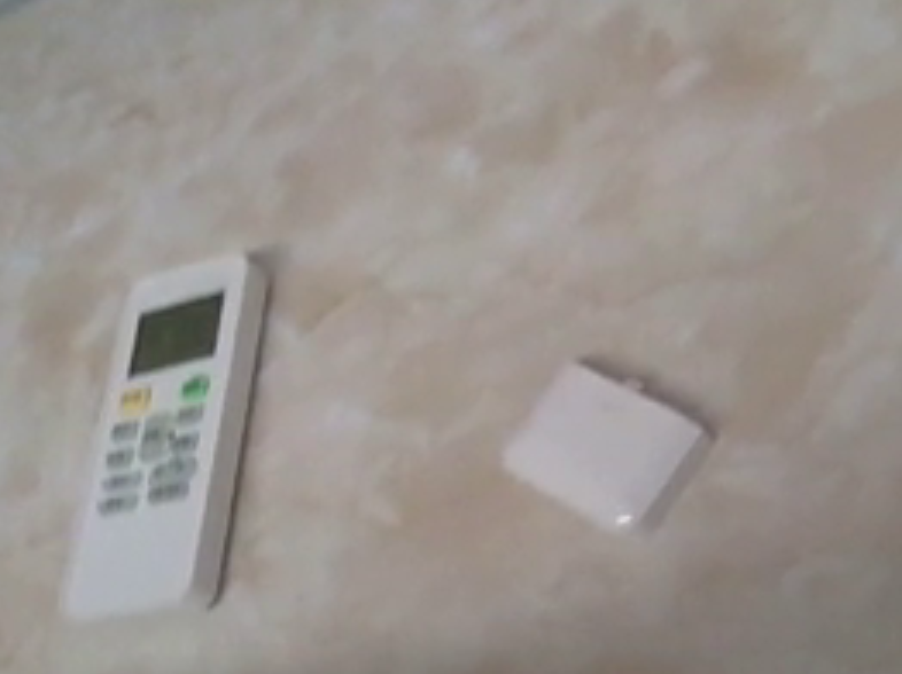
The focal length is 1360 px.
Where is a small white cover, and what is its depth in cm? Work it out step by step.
Pixel: (600, 445)
Opposite edges: (567, 508), (649, 385)
Size in the image = sqrt((649 - 567)^2 + (508 - 385)^2) = 148 px
True size ≈ 4.0 cm
Distance = focal length * true size / size in the image = 1360 * 4.0 / 148 = 36.8 cm
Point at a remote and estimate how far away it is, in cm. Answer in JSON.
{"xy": [170, 435], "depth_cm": 43.9}
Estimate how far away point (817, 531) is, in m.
0.342
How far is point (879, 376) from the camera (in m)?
0.353
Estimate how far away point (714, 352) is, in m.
0.380
